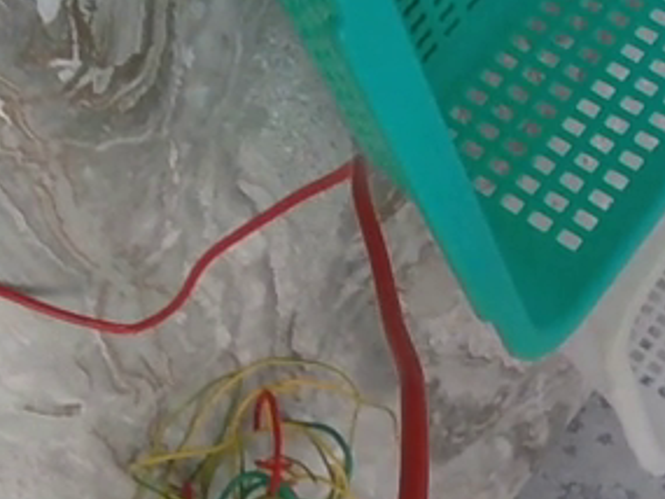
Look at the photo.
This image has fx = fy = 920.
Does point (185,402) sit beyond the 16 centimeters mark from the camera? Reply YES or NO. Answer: YES.
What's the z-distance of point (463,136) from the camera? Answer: Approximately 37.8 centimeters.
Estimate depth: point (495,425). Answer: Maybe 61.8 centimeters.
